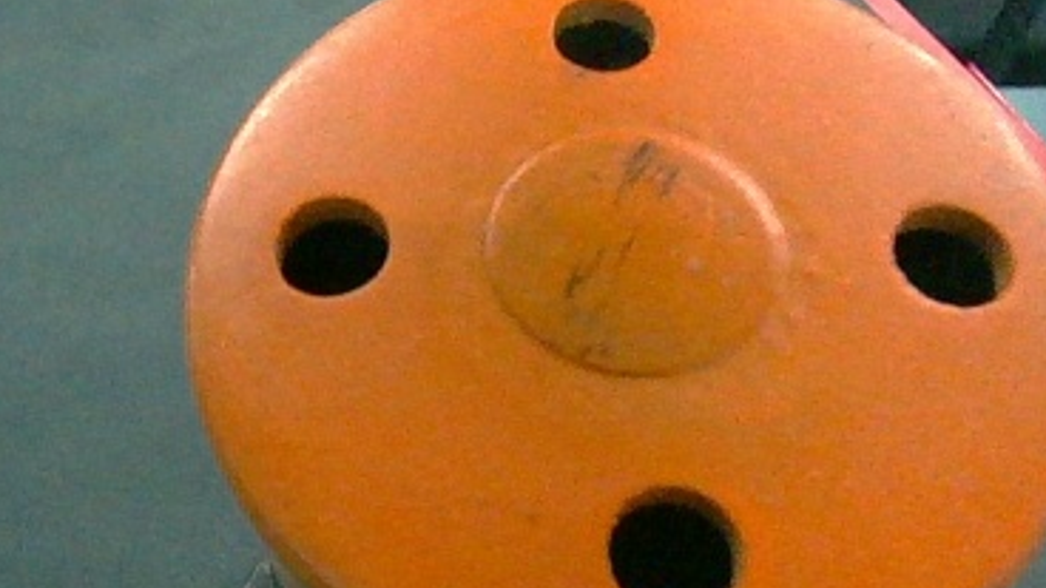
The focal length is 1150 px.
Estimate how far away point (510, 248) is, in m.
0.064
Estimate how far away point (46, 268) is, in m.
0.550
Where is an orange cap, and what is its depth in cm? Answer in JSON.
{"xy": [643, 362], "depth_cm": 6.3}
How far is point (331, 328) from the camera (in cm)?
6.4
